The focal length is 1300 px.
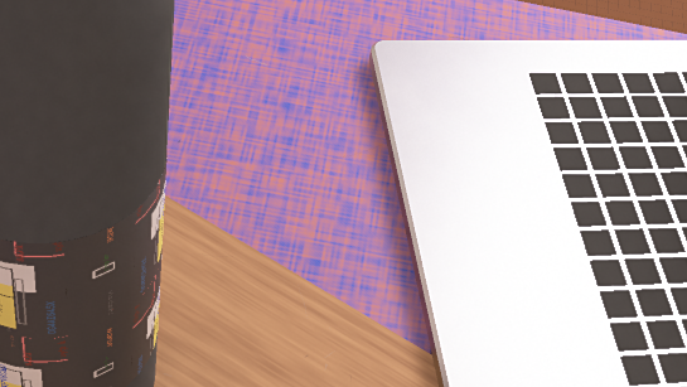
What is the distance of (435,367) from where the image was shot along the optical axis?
619mm

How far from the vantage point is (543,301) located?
0.641m

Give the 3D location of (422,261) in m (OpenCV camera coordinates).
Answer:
(0.039, 0.034, 0.647)

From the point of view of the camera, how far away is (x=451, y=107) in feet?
2.355

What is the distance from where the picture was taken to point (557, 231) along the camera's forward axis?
671mm

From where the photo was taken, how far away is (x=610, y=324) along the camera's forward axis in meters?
0.637

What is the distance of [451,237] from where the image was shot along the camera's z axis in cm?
65.9

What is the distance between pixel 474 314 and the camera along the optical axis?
0.631 m

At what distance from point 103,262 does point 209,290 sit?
0.545ft

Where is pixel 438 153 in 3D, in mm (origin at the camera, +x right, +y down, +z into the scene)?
(50, -22, 695)

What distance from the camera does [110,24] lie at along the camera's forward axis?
0.394 m

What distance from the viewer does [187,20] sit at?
2.469 ft

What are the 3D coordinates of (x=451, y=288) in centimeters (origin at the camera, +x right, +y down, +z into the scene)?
(5.3, 4.6, 63.9)
